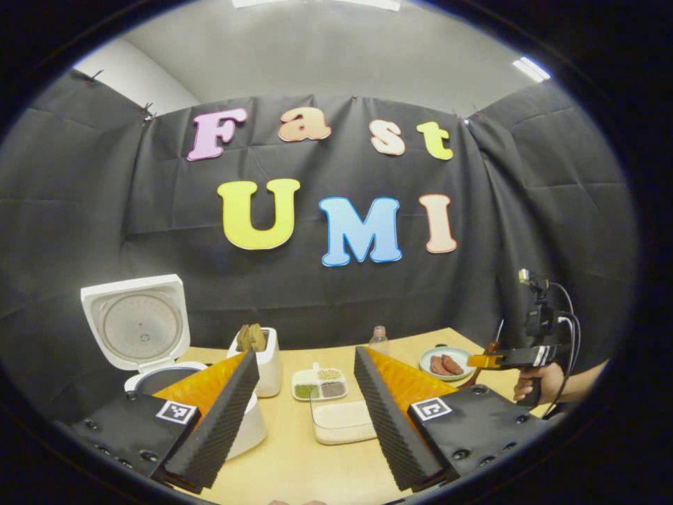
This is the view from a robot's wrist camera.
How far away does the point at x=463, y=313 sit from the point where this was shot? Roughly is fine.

~96 cm

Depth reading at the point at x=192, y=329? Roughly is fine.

~82 cm

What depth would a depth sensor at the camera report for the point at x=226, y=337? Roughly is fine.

~86 cm

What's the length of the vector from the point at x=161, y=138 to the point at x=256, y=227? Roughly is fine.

~81 cm

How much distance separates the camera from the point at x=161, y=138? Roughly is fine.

~75 cm

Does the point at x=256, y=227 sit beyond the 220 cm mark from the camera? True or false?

false

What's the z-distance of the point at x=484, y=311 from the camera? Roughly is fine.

~85 cm

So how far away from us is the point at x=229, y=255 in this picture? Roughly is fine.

~86 cm

